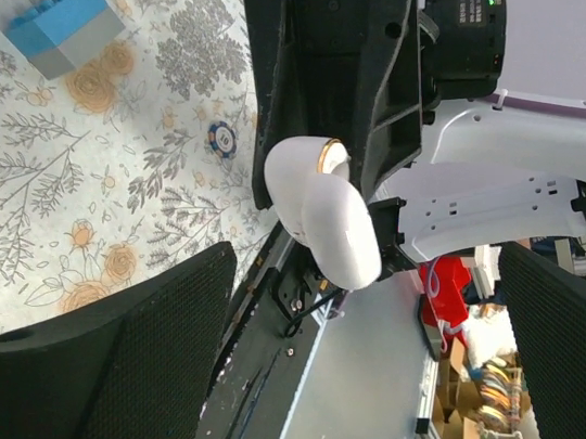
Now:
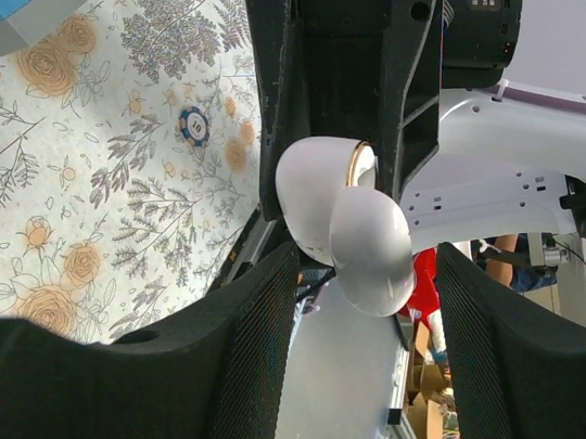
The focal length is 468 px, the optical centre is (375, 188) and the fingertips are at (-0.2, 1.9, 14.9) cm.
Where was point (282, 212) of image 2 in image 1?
[272, 203]
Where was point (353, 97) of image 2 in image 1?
[344, 107]
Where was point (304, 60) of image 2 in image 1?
[299, 76]
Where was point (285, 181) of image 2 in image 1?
[273, 174]
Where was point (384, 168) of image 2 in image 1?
[355, 162]
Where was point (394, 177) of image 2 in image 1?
[363, 169]
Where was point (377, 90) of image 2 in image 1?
[355, 98]
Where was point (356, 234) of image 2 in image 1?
[321, 213]
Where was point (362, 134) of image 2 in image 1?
[341, 135]
